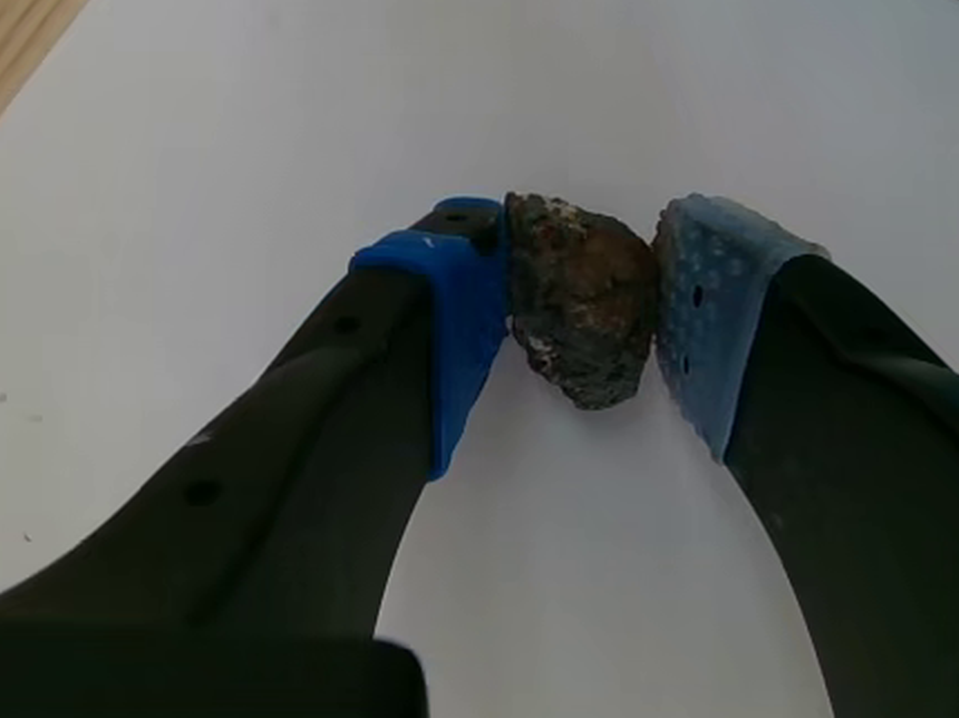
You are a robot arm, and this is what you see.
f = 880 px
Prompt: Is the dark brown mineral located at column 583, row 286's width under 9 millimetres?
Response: no

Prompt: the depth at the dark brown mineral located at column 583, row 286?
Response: 4.9 inches from the camera.

